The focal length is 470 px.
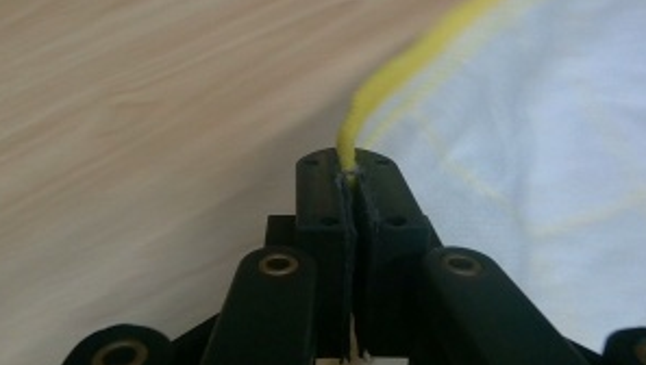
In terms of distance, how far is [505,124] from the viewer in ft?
0.564

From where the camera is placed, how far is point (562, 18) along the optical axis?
0.640ft

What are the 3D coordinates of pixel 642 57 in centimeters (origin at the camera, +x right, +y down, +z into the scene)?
(12.7, -5.0, 19.2)

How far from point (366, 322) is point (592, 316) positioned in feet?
0.330

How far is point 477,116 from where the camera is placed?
171 mm

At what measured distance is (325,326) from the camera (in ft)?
0.263

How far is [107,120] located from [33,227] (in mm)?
43

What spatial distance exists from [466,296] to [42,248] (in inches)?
5.15

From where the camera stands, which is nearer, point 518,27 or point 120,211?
point 120,211

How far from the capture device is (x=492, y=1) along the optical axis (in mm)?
197

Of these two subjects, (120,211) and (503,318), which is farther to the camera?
(120,211)

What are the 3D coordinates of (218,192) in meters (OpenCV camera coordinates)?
(-0.035, 0.003, 0.155)

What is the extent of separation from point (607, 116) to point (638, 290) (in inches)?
2.53

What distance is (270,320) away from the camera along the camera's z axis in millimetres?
61

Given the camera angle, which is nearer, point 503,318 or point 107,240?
point 503,318

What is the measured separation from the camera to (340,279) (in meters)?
0.081

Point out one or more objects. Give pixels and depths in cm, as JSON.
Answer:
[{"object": "cloth", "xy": [599, 131], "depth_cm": 17.6}]

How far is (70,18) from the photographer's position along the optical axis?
18.0 centimetres
